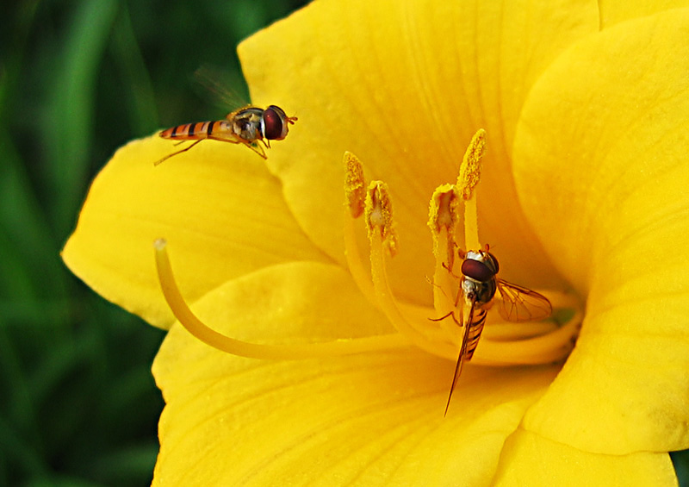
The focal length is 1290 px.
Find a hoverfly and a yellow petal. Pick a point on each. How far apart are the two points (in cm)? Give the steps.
Hoverfly: pixel (485, 297), depth ≈ 9.0 cm
Yellow petal: pixel (183, 214), depth ≈ 11.0 cm
Difference in the image plane ≈ 2.4 cm
Depth difference = 11.0 - 9.0 = 2.0 cm
Straight-line distance = √(difference in the image plane² + depth difference²) = √(2.4² + 2.0²) = 3.1 cm
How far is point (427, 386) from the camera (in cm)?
10.0
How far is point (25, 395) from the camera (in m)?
0.14
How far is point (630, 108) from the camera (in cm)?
9.1
